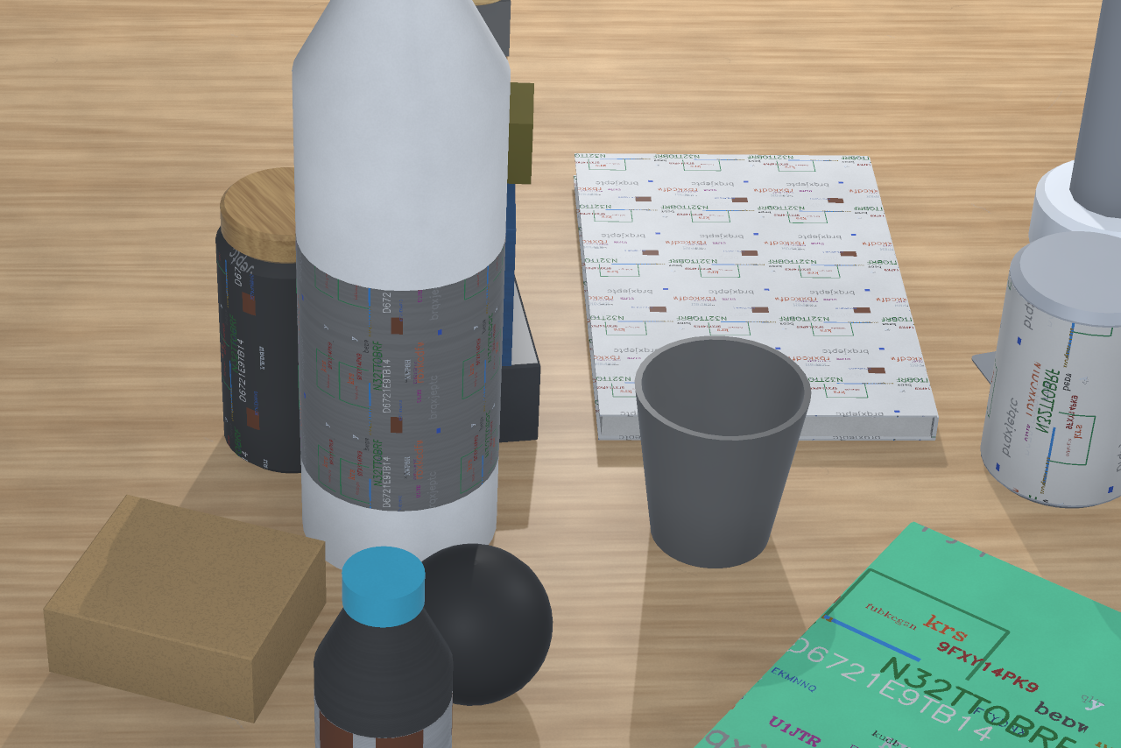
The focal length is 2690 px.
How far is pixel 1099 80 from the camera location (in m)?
1.352

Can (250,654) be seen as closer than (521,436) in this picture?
Yes

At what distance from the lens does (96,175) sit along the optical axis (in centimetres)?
144.6

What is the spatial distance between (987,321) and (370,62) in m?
0.442

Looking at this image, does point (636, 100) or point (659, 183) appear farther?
point (636, 100)

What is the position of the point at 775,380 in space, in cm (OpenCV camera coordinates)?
(9.6, 0.3, 119.9)

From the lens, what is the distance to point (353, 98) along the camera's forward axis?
3.441 ft

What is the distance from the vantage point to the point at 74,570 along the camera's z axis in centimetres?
112.6

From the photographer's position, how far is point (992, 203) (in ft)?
4.781

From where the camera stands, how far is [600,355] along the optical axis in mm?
1303

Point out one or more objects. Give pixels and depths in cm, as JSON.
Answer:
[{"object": "bottle", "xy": [383, 660], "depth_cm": 97.1}, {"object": "can", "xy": [1059, 374], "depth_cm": 119.9}]

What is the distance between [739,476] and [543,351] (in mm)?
199

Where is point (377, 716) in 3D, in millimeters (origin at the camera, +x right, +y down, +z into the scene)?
(-67, 125, 977)

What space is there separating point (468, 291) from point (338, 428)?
0.089 m

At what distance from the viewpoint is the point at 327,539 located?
1.185 meters

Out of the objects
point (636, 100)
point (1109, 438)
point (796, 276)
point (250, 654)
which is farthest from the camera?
point (636, 100)

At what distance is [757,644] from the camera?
116.0cm

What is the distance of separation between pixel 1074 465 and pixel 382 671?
1.300ft
